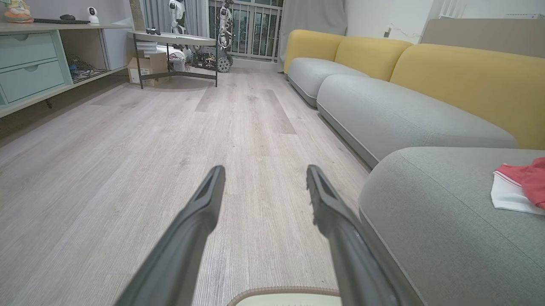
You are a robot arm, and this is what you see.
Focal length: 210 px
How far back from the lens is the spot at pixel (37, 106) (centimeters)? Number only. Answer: 132.7
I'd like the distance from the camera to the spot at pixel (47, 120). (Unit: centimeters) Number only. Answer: 117.3
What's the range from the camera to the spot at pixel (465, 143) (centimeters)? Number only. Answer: 78.6
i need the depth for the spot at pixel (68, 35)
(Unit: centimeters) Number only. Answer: 146.1
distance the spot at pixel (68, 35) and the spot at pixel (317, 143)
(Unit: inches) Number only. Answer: 77.7
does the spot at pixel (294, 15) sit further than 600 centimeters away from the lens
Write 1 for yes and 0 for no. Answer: 0
